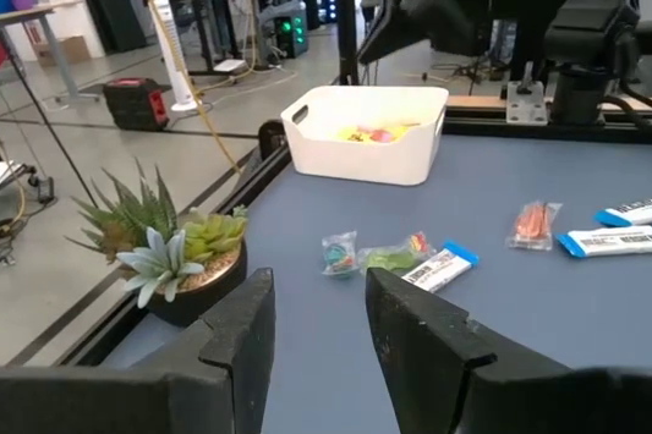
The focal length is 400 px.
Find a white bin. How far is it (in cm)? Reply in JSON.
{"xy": [333, 108], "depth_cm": 58.8}
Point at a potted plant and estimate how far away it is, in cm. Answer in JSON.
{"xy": [182, 257], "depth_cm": 28.9}
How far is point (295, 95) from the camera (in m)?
3.523
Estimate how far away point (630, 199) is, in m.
0.402
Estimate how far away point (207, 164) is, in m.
2.596
